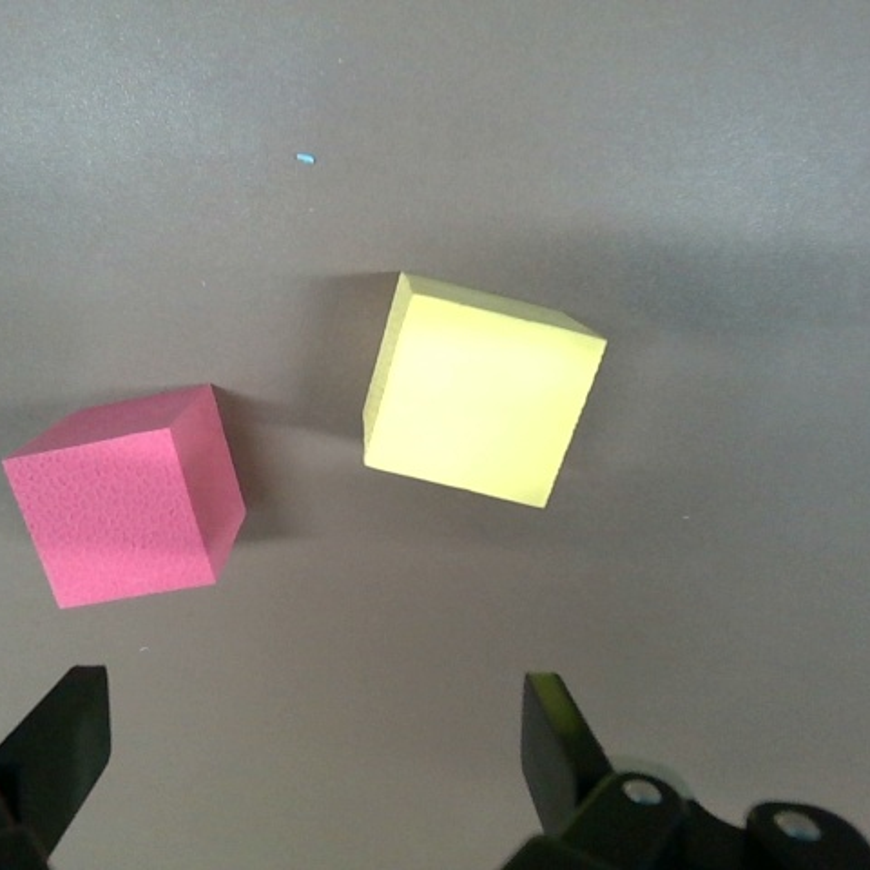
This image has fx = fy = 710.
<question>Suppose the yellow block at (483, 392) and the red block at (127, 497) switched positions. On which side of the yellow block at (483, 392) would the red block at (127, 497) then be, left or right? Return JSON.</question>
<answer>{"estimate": "right"}</answer>
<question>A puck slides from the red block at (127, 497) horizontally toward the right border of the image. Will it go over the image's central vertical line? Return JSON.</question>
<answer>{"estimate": "yes"}</answer>
